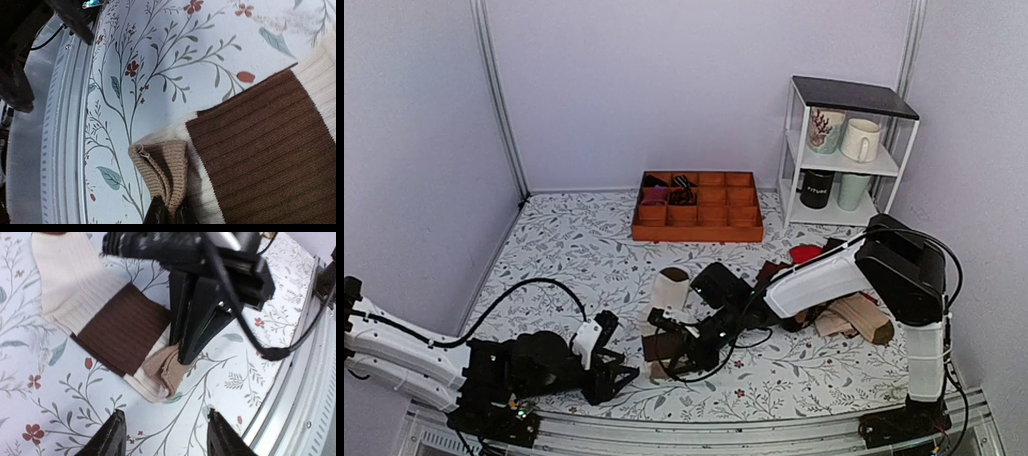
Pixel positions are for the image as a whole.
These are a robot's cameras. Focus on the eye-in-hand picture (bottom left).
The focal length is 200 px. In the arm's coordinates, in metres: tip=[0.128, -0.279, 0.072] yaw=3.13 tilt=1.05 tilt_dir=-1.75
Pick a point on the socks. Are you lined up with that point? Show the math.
Socks: at (70, 283)
Going straight down, the gripper lands at: (144, 425)
Gap right in the picture ≈ -0.095 m
Gap up in the picture ≈ 0.140 m
Picture right, in the arm's axes = (cos(yaw), sin(yaw)) = (cos(3.13), sin(3.13)) = (-1.000, 0.012)
Picture up, in the arm's axes = (-sin(yaw), cos(yaw)) = (-0.012, -1.000)
Move = gap right · picture right + gap up · picture up = -0.095 · (-1.000, 0.012) + 0.140 · (-0.012, -1.000) = (0.093, -0.141) m
Target = tip + move = (0.128, -0.279) + (0.093, -0.141) = (0.221, -0.420) m
Length of the move = √(0.093² + (-0.141)²) = 0.169 m
Lined up (within 0.02 m)? 0.169 ≥ 0.02, so no
